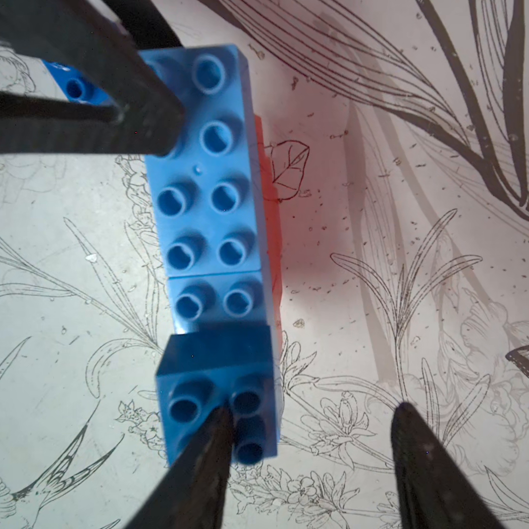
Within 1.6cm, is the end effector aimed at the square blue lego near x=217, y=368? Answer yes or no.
No
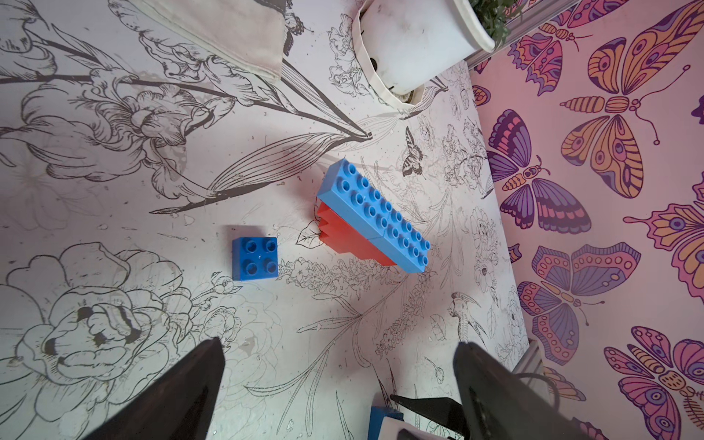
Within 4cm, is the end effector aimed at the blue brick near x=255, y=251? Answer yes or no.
No
